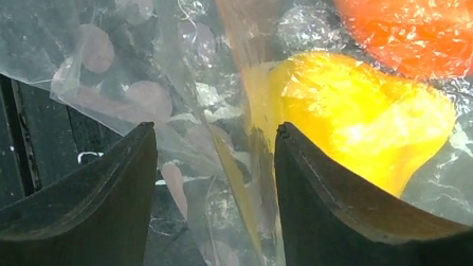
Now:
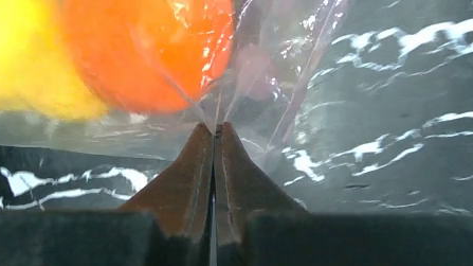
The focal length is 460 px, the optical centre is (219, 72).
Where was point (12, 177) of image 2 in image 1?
hidden
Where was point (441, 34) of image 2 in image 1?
out of view
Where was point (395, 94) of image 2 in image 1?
out of view
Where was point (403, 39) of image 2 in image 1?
out of view
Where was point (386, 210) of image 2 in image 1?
out of view
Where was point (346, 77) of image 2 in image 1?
out of view
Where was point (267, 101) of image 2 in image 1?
hidden
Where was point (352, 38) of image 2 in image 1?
out of view
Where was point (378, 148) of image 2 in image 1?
out of view
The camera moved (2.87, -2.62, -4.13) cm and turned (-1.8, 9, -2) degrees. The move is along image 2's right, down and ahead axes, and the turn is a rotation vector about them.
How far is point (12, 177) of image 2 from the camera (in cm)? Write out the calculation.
Match in image 1: hidden, so can't triangulate
Depth by eye ~ 28.5 cm
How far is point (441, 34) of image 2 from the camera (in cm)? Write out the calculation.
Match in image 1: out of view, so can't triangulate
Depth by eye ~ 27.3 cm
